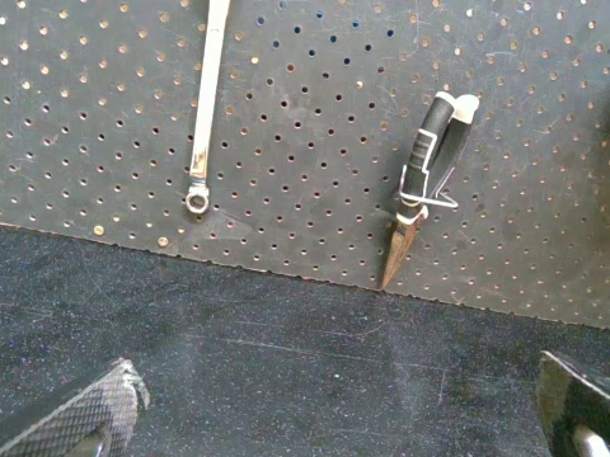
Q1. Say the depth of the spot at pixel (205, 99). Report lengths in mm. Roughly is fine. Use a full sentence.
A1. Judging by eye, the spot at pixel (205, 99) is 303 mm from the camera.

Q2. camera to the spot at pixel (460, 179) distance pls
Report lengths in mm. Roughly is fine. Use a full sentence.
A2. The estimated depth of the spot at pixel (460, 179) from the camera is 333 mm.

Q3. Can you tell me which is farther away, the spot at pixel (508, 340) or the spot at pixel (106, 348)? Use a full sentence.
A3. Seen from the camera, of the spot at pixel (508, 340) and the spot at pixel (106, 348) the further one is the spot at pixel (508, 340).

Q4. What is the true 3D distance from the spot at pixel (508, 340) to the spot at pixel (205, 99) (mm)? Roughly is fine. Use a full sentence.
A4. The distance separating the spot at pixel (508, 340) and the spot at pixel (205, 99) is roughly 322 mm.

